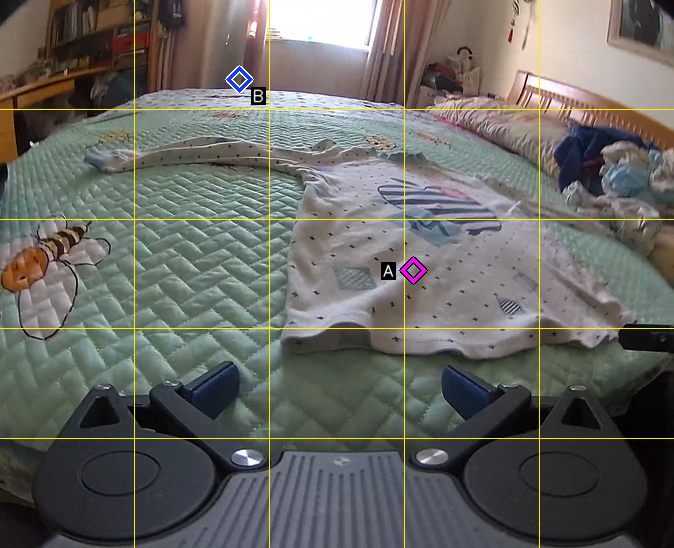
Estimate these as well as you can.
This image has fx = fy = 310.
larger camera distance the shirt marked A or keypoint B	keypoint B
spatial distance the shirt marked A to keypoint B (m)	2.416
